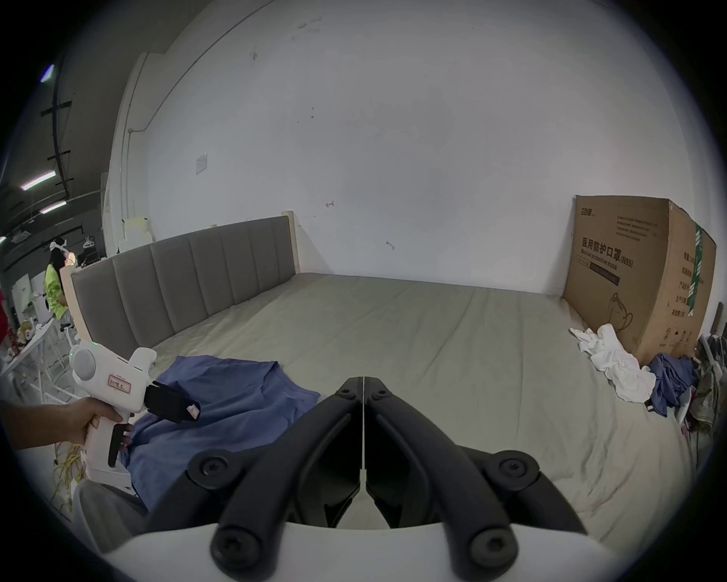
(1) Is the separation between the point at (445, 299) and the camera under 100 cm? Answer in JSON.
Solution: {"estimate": true}
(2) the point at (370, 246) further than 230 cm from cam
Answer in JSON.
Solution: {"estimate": false}
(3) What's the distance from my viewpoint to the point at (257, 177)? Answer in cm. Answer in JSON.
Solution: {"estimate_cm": 122.5}
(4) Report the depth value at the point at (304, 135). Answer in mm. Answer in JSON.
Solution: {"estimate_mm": 1006}
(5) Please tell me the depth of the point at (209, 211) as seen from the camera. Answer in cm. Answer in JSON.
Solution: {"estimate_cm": 152.6}
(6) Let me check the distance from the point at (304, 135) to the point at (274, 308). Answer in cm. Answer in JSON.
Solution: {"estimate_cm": 99.4}
